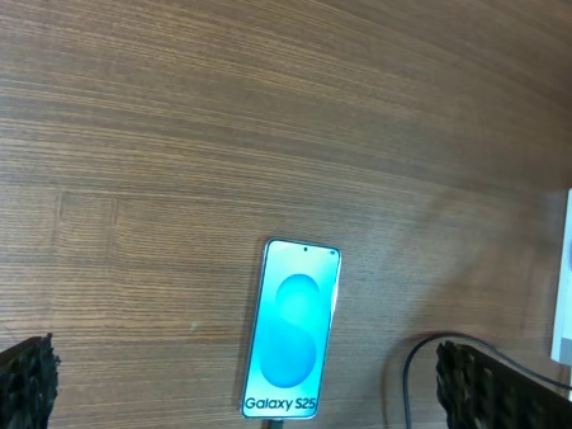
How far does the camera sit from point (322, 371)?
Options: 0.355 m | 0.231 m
0.355 m

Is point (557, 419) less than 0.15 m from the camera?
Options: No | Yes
Yes

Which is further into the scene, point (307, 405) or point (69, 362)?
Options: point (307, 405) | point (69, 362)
point (307, 405)

